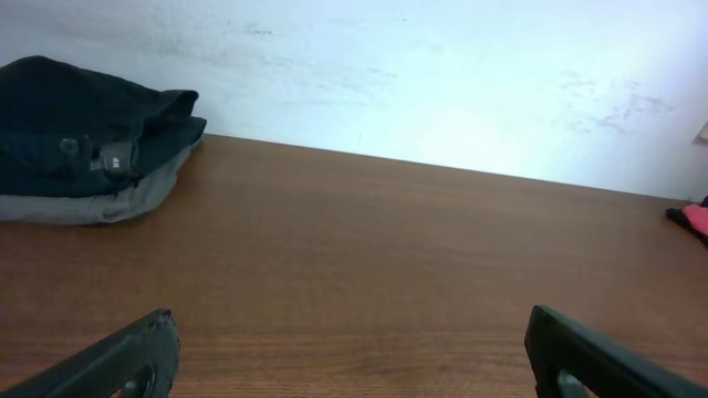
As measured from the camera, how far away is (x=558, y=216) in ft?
1.962

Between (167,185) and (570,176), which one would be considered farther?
(570,176)

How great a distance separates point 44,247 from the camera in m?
0.315

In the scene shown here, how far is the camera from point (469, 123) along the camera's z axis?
2.104ft

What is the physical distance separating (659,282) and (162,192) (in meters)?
0.644

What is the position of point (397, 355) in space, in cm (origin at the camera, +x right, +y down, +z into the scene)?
(3.5, 12.9, 29.7)

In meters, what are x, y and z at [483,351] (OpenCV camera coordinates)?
(0.115, 0.136, 0.320)

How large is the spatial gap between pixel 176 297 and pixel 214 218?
0.119 m

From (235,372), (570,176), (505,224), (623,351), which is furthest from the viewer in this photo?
(570,176)

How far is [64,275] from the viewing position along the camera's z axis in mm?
294

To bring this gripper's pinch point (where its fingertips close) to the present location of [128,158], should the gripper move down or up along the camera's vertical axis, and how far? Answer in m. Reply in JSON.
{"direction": "up", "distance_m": 0.074}

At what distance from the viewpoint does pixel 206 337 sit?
27.4 cm

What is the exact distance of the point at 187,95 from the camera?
1.624ft

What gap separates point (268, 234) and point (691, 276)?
1.970 ft

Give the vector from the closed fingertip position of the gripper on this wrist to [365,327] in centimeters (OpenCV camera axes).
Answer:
(1.0, 7.8, 21.9)

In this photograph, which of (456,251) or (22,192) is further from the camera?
(456,251)

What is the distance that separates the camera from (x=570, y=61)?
605 millimetres

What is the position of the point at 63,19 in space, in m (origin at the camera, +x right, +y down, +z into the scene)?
(-0.394, -0.244, 0.480)

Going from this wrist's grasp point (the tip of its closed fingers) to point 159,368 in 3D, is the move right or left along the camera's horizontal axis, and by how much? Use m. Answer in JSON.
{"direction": "left", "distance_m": 0.046}

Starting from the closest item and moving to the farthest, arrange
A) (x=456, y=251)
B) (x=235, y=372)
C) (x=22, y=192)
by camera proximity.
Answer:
(x=235, y=372)
(x=22, y=192)
(x=456, y=251)

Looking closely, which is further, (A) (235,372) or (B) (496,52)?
(B) (496,52)

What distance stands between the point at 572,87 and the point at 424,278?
48.5 cm

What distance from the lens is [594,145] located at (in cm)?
70.2

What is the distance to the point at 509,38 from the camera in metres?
0.571

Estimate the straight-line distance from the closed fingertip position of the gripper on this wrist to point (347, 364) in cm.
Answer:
20.8

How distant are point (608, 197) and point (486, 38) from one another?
427 mm

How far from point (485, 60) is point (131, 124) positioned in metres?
0.524
